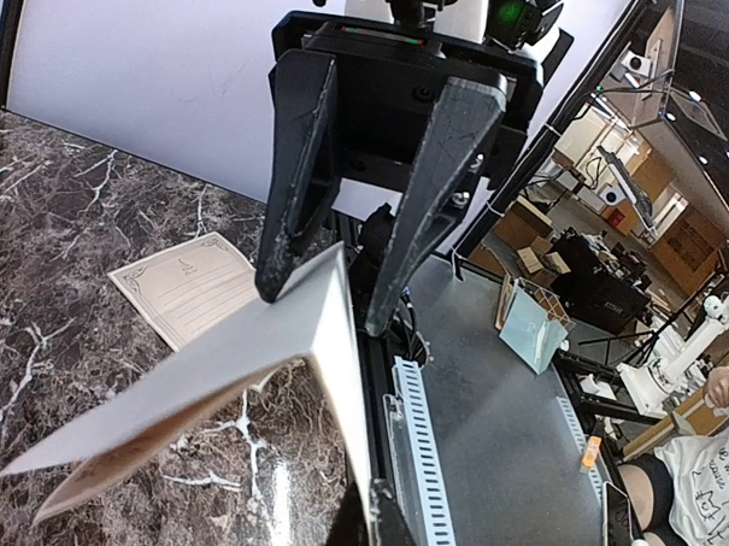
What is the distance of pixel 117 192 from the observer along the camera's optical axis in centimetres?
52.0

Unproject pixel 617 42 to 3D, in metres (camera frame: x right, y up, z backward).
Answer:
(0.473, 0.430, -0.591)

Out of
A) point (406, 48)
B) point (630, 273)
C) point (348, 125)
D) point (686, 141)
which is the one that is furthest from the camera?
point (686, 141)

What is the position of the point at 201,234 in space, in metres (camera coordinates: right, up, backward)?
(-0.230, 0.055, -0.554)

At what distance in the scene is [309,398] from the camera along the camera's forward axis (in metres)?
0.445

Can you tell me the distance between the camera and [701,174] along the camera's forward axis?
12.761ft

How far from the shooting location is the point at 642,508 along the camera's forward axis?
65.4 cm

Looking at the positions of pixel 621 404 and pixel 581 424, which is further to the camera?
pixel 621 404

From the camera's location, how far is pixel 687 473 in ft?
2.262

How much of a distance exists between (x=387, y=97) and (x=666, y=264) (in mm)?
5459

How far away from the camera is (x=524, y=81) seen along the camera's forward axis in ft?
0.434

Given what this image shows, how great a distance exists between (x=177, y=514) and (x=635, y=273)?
13.610ft

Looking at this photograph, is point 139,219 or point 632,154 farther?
point 632,154

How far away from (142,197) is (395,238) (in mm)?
553

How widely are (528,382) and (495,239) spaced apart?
10.332 feet

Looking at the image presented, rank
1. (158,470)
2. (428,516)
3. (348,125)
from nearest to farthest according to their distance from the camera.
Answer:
(348,125) < (158,470) < (428,516)

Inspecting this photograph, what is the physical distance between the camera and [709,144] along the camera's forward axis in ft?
12.158

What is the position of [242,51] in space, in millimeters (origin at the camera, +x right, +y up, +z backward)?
(-197, 362, -589)

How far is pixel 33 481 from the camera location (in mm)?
224

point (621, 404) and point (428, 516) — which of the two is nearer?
point (428, 516)

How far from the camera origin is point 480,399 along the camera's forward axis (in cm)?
59.0

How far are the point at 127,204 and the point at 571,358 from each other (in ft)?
2.898

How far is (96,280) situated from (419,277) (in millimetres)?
548
